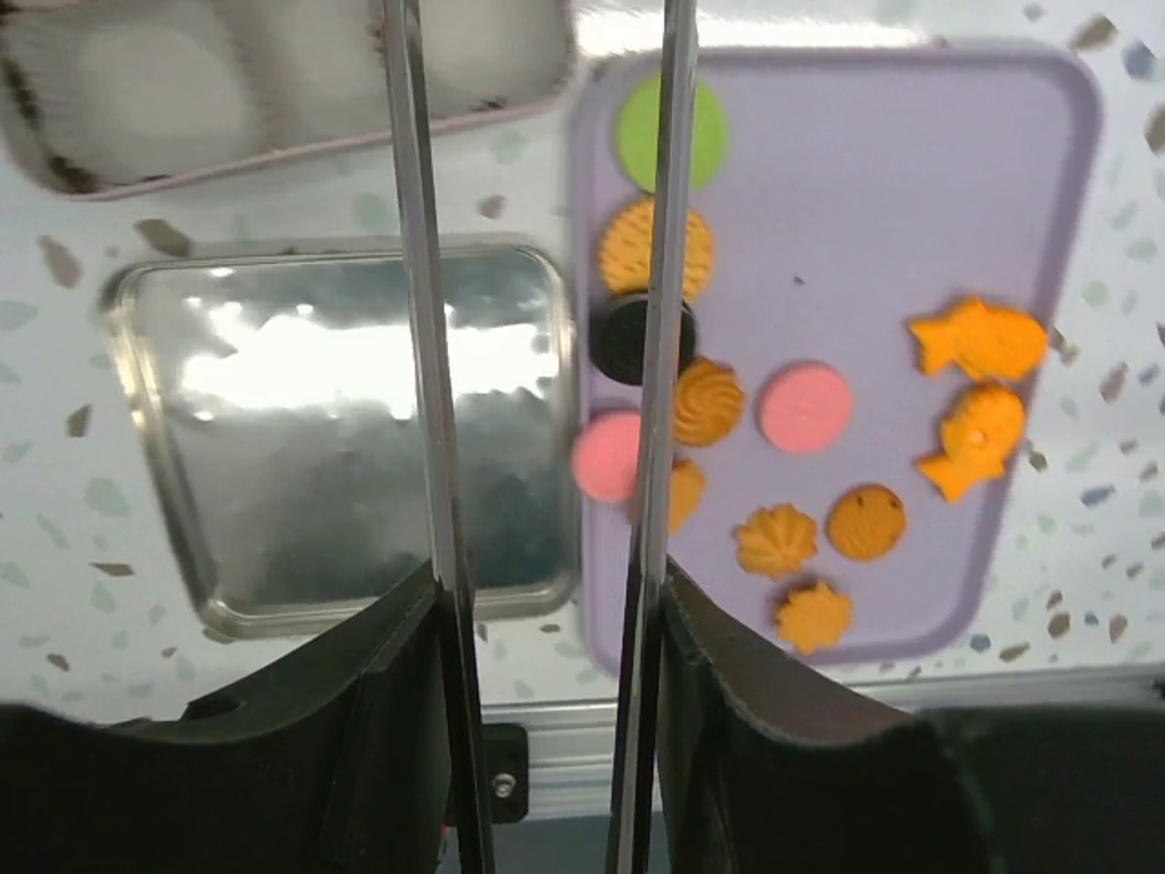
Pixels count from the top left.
Suppose two copies of the pink round @ 807,401 slid sideways at the same speed in opposite directions. Which way, left or right, is the one that exits the photo first going?

Right

If the image centre were the origin and the x-axis pointed right, would the lilac tray @ 887,181's x value be negative or positive?

Positive

